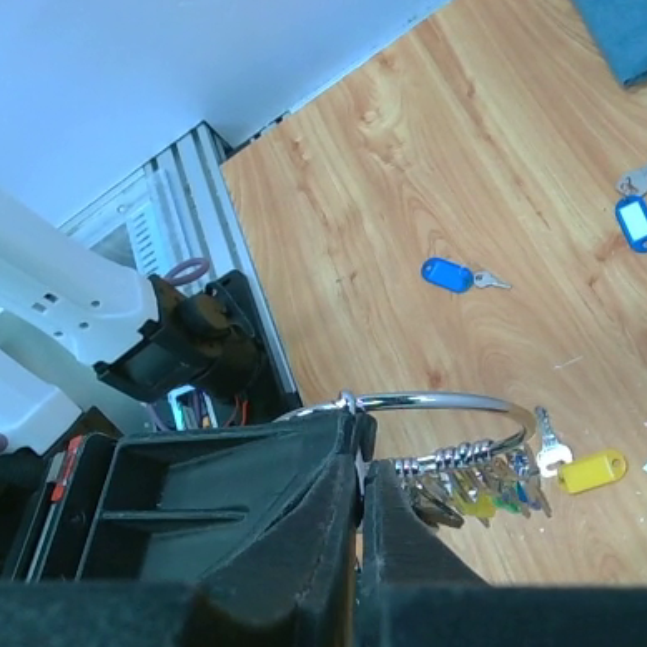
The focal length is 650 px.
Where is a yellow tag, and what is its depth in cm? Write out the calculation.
Location: (604, 468)
Edge pixels: (559, 482), (626, 461)
Span in the image = sqrt((626 - 559)^2 + (482 - 461)^2) = 70 px
Real span: about 4.7 cm
Depth = focal length * real span / span in the image = 650 * 4.7 / 70 = 43.6 cm
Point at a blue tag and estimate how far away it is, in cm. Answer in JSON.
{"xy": [441, 273], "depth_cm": 54.0}
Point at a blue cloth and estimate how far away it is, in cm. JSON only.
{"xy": [646, 35], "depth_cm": 50.6}
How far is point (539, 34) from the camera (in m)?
0.572
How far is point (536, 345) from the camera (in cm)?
49.4
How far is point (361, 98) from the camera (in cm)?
63.9
